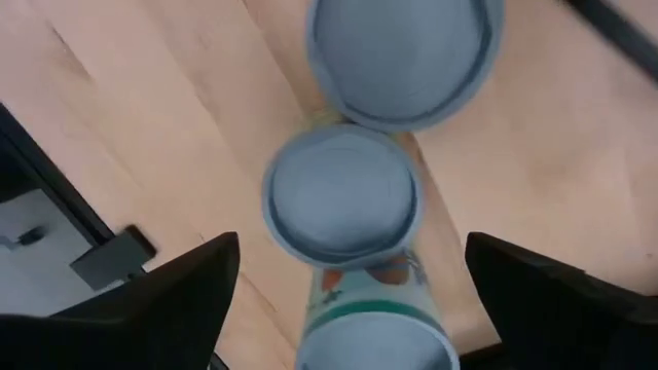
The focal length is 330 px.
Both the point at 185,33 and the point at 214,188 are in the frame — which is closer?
the point at 185,33

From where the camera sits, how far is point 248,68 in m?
0.168

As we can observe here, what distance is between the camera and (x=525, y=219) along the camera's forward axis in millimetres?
190

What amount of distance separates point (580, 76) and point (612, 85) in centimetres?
1.7

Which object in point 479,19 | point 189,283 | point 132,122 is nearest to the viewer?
point 189,283

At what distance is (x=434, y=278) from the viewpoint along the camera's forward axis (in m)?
0.208

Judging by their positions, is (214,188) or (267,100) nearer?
(267,100)

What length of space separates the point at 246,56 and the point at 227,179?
2.68 inches

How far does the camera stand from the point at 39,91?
0.177 meters

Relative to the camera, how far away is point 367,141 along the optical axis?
0.119m

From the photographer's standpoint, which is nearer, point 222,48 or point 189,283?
point 189,283

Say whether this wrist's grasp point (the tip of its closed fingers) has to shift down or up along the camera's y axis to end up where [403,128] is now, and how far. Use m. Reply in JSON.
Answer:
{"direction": "up", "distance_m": 0.039}

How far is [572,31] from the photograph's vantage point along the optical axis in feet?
0.504

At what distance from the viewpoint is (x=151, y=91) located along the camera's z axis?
0.174m

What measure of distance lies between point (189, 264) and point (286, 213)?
0.057 m

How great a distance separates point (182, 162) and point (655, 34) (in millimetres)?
242

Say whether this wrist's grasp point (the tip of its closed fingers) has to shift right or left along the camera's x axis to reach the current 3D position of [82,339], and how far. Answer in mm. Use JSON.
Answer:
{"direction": "left", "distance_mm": 45}

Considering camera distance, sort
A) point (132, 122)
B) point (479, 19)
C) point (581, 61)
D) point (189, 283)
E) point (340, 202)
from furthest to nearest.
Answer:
point (132, 122) > point (581, 61) > point (340, 202) > point (479, 19) > point (189, 283)

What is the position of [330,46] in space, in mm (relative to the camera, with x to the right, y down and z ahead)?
(1, -46, 110)

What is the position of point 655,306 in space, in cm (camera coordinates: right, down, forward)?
(6.0, 2.2, 6.1)

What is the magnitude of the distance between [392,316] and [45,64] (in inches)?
8.23

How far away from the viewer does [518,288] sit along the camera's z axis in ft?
0.270

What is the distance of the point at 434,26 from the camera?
0.347ft

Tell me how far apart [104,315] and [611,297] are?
93mm

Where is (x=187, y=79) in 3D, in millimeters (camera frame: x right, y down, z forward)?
(-72, -55, 171)

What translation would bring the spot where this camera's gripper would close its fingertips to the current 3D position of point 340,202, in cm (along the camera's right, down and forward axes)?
(-0.5, -1.2, 2.1)

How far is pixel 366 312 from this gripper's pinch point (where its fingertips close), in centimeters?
2.7
